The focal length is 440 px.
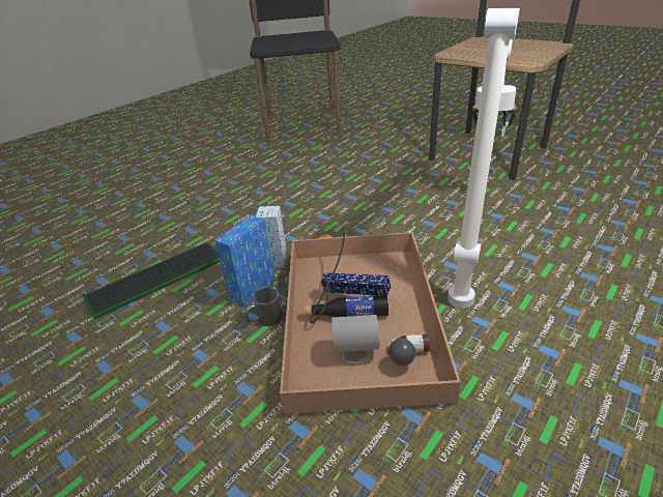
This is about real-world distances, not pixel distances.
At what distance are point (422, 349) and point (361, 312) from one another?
0.197 meters

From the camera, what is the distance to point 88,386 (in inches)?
44.24

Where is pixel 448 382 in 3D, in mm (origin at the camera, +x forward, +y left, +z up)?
(973, -257, -296)

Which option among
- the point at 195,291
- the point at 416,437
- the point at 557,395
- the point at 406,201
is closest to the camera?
the point at 416,437

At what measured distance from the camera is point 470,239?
3.761 ft

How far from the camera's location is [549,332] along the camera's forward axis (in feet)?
3.827

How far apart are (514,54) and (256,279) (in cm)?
133.5

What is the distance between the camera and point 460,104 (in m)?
2.675

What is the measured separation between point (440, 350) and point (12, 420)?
105.5 cm

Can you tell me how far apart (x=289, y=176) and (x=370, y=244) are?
2.334 ft

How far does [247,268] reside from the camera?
4.231ft

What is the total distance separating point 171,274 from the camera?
1456 mm

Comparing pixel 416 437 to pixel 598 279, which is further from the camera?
pixel 598 279

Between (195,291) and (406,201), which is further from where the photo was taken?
(406,201)

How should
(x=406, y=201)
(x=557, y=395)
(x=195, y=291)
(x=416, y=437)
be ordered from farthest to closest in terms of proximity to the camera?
(x=406, y=201) → (x=195, y=291) → (x=557, y=395) → (x=416, y=437)

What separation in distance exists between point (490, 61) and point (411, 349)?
2.210ft

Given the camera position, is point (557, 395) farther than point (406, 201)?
No

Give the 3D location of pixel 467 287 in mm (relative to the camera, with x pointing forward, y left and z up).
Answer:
(1233, -381, -109)

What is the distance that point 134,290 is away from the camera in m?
1.401

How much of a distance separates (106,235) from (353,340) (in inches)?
45.69

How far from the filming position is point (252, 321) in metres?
1.242

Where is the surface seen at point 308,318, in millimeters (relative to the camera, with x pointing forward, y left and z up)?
(1267, 67, -201)

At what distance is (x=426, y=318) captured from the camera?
1235 mm
